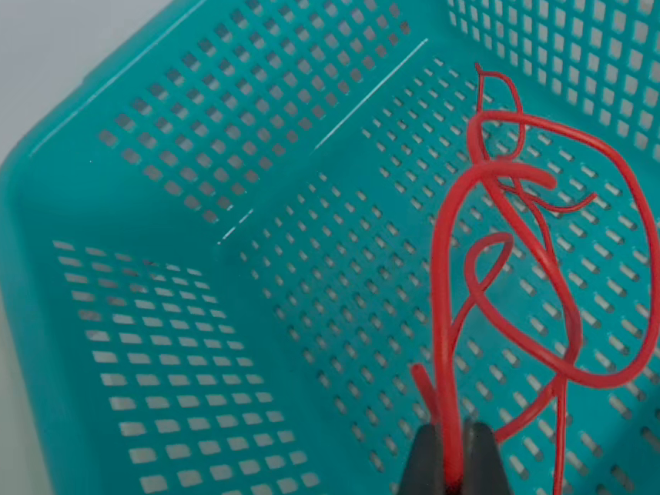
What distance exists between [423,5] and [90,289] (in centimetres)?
22.0

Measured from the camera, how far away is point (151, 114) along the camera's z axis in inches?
11.34

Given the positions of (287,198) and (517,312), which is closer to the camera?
(517,312)

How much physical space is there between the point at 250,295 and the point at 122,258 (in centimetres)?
6.6

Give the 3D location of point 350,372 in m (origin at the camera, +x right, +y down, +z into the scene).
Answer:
(0.013, 0.055, 0.269)

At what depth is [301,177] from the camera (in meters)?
0.330

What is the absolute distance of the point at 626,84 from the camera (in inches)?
7.90

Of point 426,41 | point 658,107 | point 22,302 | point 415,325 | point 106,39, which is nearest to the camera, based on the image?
point 658,107

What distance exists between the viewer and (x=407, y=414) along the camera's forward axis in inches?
9.73

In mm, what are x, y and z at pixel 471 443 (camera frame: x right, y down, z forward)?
(24, 30, 89)

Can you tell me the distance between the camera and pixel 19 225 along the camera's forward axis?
0.260 m

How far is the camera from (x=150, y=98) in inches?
11.17

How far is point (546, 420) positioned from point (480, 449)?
0.491 ft

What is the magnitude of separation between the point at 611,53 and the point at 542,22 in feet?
0.132

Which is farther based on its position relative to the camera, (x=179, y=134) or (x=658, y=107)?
(x=179, y=134)

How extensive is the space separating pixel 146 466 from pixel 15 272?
3.77 inches

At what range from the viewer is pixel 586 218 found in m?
0.236

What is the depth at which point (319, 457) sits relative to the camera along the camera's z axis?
0.255 meters

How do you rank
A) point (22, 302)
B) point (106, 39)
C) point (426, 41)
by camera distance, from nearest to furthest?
1. point (22, 302)
2. point (106, 39)
3. point (426, 41)

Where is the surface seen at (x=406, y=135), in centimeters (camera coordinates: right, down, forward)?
(4.6, -6.3, 30.3)

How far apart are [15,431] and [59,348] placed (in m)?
0.026

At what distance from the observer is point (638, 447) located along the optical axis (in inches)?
7.65
